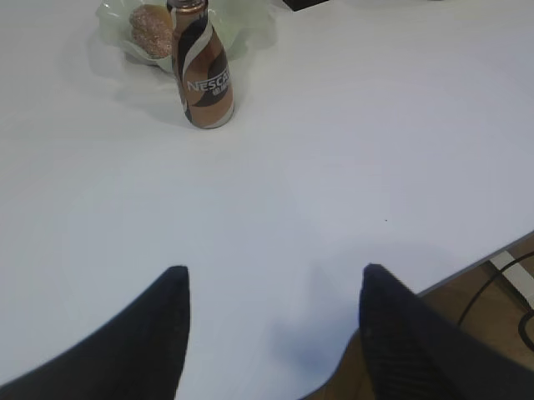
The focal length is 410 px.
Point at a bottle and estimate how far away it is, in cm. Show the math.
Pixel: (201, 71)
Endpoints: (173, 67), (226, 57)
Size in the image = √((226 − 173)² + (67 − 57)²) = 54 px
Real size ≈ 5.4 cm
Depth = focal length × real size ÷ size in the image = 410 × 5.4 ÷ 54 = 41.0 cm
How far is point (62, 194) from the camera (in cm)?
41.4
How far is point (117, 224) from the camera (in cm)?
39.0
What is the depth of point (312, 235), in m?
0.374
